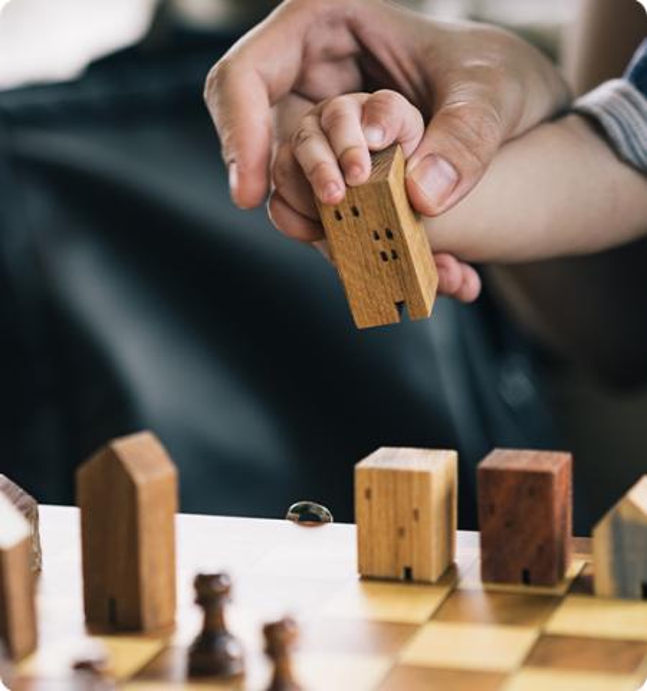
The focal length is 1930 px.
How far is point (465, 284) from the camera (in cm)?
83.3
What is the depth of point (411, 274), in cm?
67.1
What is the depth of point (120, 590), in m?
0.627
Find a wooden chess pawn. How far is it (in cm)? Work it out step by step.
Location: (214, 632)
Opposite edges: (212, 575), (217, 675)
Apparent span = √((217 - 212)² + (675 - 575)²) = 100 px
Real span ≈ 3.1 cm
Depth = focal length × real span / apparent span = 1930 × 3.1 / 100 = 59.8 cm
